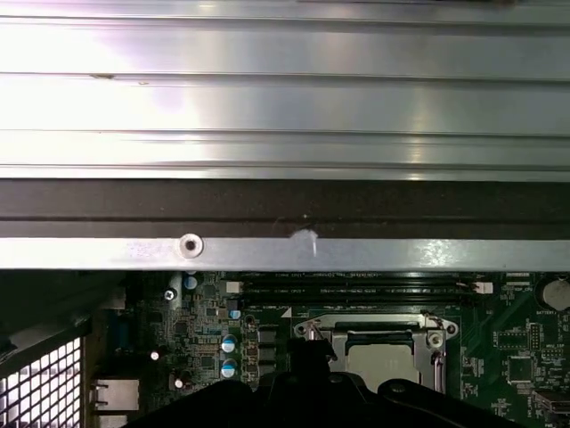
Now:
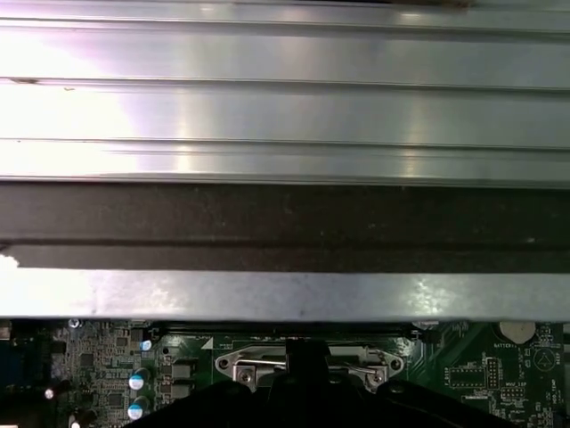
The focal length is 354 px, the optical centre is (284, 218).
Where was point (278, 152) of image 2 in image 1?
[337, 140]
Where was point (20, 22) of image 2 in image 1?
[99, 21]
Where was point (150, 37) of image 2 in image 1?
[220, 34]
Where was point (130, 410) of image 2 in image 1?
[223, 370]
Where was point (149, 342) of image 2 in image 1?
[238, 312]
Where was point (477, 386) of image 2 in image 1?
[521, 347]
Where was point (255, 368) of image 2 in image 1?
[330, 333]
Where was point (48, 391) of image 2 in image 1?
[154, 354]
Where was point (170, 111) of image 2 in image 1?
[239, 103]
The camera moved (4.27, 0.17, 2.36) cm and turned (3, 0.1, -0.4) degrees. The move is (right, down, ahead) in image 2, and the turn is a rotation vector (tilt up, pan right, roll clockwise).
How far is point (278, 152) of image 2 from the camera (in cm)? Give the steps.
Same point in image 1: (337, 140)
Lens distortion: small
Corrected for the turn = (337, 140) rotated by (-3, -0.1, 0.4) degrees = (336, 160)
Disparity in x = 336 − 278 = 58 px
Pixels from centre = 336 − 284 = 52 px
Depth = (focal length × move right − pixels from centre × move ahead) ÷ disparity = (354 × 4.27 − 52 × 2.36) ÷ 58 = (1511.58 − 122.72) ÷ 58 = 1388.86 ÷ 58 = 23.9 cm
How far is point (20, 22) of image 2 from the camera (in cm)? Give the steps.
Same point in image 1: (99, 21)
Lens distortion: small
Corrected for the turn = (99, 21) rotated by (-3, -0.1, 0.4) degrees = (105, 43)
Disparity in x = 105 − 20 = 85 px
Pixels from centre = 105 − 284 = -179 px
Depth = (focal length × move right − pixels from centre × move ahead) ÷ disparity = (354 × 4.27 − (-179) × 2.36) ÷ 85 = (1511.58 − (-422.44)) ÷ 85 = 1934.02 ÷ 85 = 22.8 cm
